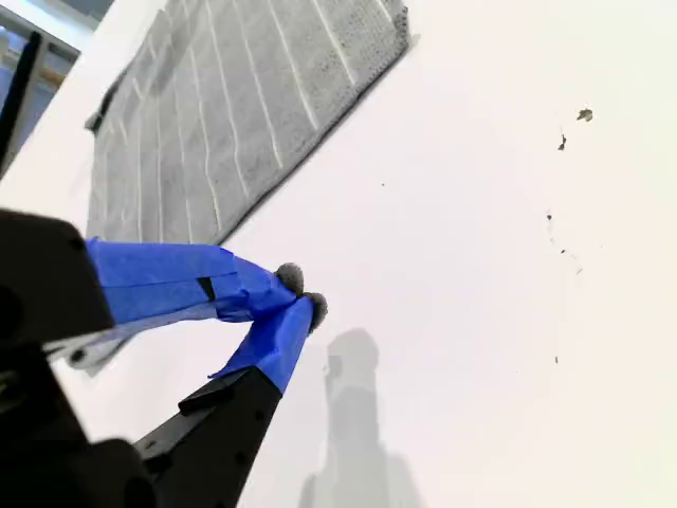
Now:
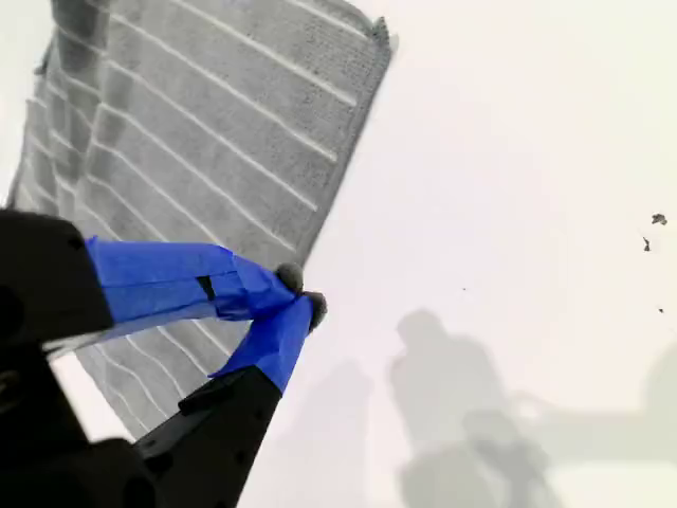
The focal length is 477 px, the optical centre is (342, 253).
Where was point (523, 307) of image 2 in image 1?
[422, 209]
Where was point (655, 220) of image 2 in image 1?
[580, 116]
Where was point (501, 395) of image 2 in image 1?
[369, 304]
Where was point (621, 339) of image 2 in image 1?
[502, 250]
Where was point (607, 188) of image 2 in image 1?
[546, 83]
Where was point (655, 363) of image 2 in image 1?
[527, 282]
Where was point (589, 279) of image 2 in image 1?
[494, 181]
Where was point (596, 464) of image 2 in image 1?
[428, 396]
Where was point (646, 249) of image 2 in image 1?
[562, 149]
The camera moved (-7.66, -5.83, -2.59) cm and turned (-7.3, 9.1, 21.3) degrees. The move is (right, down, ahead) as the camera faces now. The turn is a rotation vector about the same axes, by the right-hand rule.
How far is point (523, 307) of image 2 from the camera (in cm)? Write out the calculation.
Same point in image 1: (422, 209)
Lens distortion: small
With the camera's turn undone = (422, 209) rotated by (7.3, -9.1, -21.3) degrees = (315, 136)
Disparity in x = 315 - 523 = -208 px
Pixels from centre = 315 - 342 = -27 px
Depth = (focal length * move right - pixels from centre * move ahead) / disparity = (477 * (-7.66) - (-27) * (-2.59)) / (-208) = (-3653.82 - 69.93) / (-208) = -3723.75 / (-208) = 17.9 cm
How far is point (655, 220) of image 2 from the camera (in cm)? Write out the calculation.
Same point in image 1: (580, 116)
Lens distortion: small
With the camera's turn undone = (580, 116) rotated by (7.3, -9.1, -21.3) degrees = (428, -7)
Disparity in x = 428 - 655 = -227 px
Pixels from centre = 428 - 342 = 86 px
Depth = (focal length * move right - pixels from centre * move ahead) / disparity = (477 * (-7.66) - 86 * (-2.59)) / (-227) = (-3653.82 - (-222.74)) / (-227) = -3431.08 / (-227) = 15.1 cm
